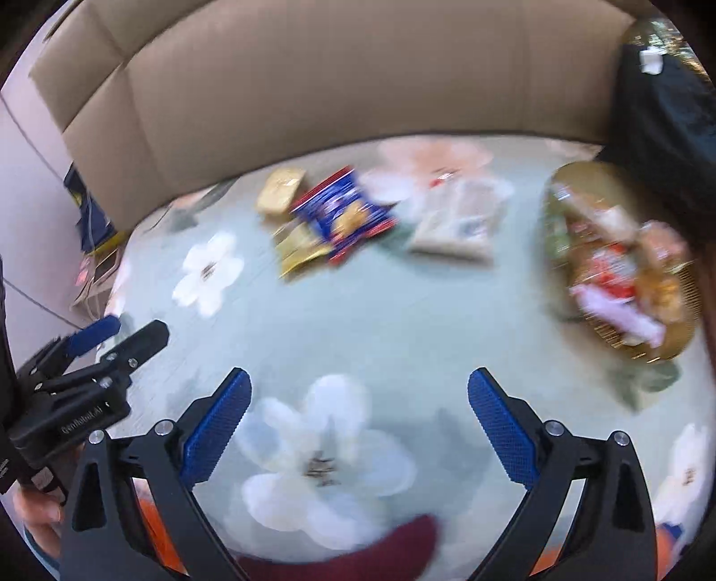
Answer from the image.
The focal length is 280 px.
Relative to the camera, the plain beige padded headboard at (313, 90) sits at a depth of 0.31 m.
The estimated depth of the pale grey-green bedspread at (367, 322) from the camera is 0.29 m.
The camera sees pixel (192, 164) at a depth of 0.40 m.
